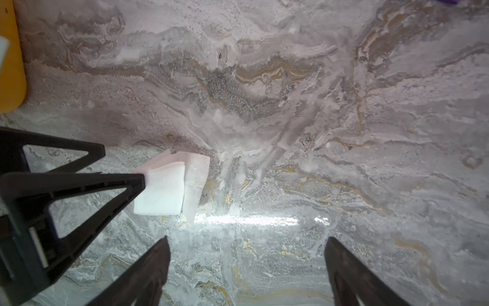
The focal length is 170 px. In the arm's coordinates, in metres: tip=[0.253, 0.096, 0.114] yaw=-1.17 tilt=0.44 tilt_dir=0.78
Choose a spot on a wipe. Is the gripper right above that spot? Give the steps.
Wipe: at (163, 190)
Where the gripper would land: (261, 192)
Error right in the picture ~ -0.098 m
Error up in the picture ~ 0.007 m
Picture right, in the arm's axes = (cos(yaw), sin(yaw)) = (cos(-1.17), sin(-1.17)) = (0.390, -0.921)
Picture up, in the arm's axes = (-sin(yaw), cos(yaw)) = (0.921, 0.390)
Move = error right * picture right + error up * picture up = -0.098 * (0.390, -0.921) + 0.007 * (0.921, 0.390) = (-0.032, 0.093) m
Goal = tip + move = (0.253, 0.096) + (-0.032, 0.093) = (0.221, 0.189) m
Distance to move = sqrt((-0.032)**2 + 0.093**2) = 0.098 m
Lined up (within 0.02 m)? 0.098 >= 0.02, so no
